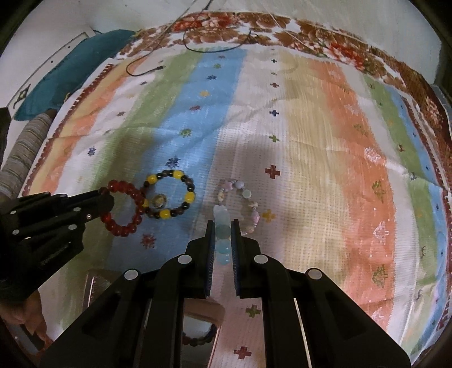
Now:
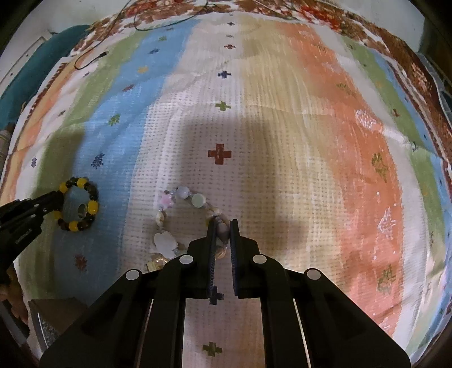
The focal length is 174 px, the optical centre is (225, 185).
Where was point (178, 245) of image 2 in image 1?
[242, 229]
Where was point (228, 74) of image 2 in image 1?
[277, 113]
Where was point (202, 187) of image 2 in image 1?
[261, 192]
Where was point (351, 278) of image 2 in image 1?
[352, 266]
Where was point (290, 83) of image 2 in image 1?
[319, 125]
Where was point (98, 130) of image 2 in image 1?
[170, 138]
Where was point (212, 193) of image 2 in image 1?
[267, 196]
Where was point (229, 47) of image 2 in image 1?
[274, 85]
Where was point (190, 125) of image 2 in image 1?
[252, 149]
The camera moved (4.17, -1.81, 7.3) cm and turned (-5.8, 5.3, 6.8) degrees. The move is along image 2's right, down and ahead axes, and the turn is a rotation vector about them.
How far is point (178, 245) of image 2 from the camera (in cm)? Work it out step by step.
In image 1: (242, 229)
Lens distortion: too large to triangulate
Estimated depth ≈ 12.5 cm
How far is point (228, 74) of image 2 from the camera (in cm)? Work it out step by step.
In image 1: (277, 113)
Lens distortion: too large to triangulate
Estimated depth ≈ 18.4 cm
